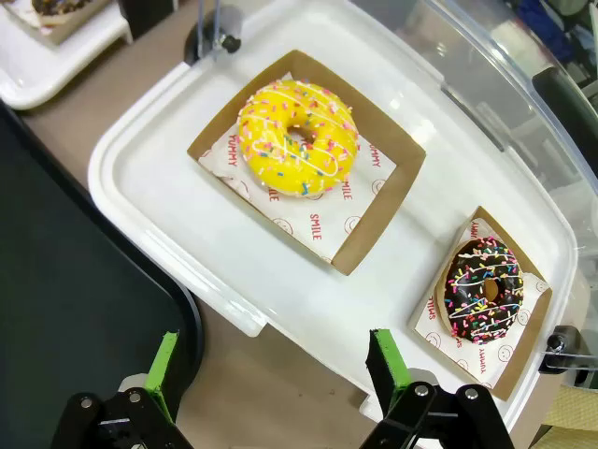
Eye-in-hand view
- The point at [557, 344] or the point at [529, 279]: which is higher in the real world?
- The point at [557, 344]
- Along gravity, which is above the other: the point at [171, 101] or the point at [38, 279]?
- The point at [171, 101]
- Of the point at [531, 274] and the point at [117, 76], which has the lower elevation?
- The point at [117, 76]
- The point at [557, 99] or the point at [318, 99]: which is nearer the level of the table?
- The point at [318, 99]
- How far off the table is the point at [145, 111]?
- About 2.2 centimetres
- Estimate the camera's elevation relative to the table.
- About 25.3 centimetres
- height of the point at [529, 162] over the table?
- About 2.8 centimetres
